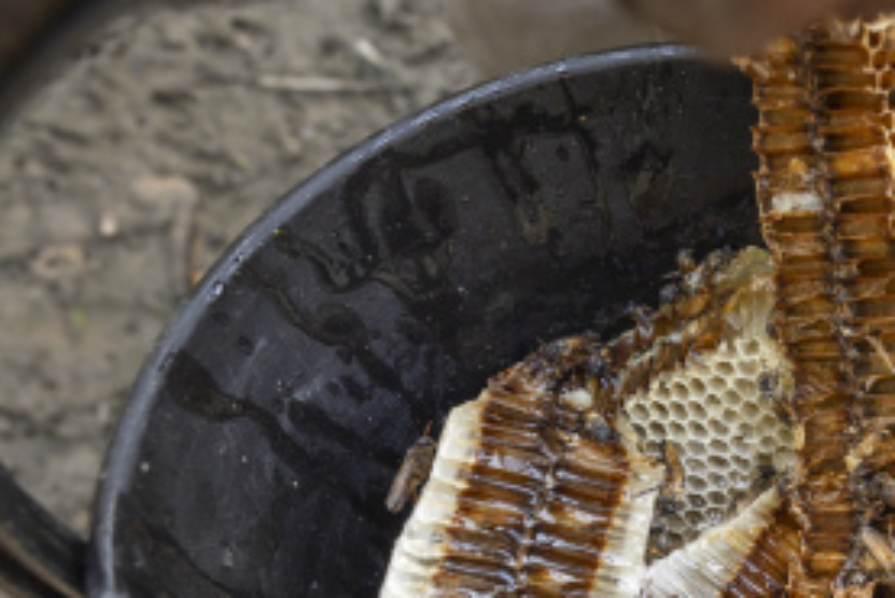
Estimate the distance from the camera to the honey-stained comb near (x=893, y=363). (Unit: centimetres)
approximately 46 centimetres

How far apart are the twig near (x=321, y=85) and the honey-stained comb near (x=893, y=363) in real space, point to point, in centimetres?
approximately 45 centimetres

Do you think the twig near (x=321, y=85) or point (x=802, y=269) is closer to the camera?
point (x=802, y=269)

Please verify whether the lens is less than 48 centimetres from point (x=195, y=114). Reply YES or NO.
NO

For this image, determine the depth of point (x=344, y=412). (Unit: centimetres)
approximately 49 centimetres

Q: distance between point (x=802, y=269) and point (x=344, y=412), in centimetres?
approximately 13 centimetres

